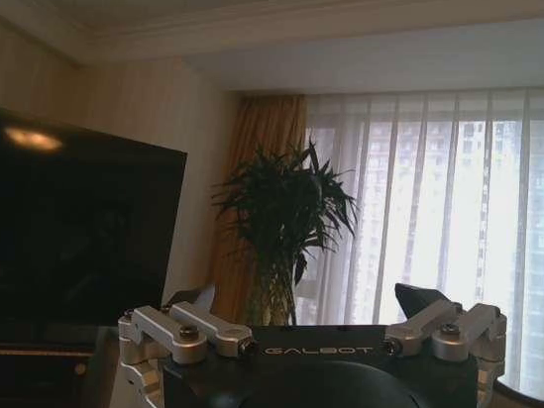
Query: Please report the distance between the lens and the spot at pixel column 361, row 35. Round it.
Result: 71 inches
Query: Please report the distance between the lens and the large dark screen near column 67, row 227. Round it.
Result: 73 inches
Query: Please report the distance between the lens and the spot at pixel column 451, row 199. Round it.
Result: 92 inches
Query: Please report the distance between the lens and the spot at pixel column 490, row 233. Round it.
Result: 87 inches
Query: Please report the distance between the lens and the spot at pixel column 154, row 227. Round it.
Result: 79 inches
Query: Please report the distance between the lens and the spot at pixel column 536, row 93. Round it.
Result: 88 inches
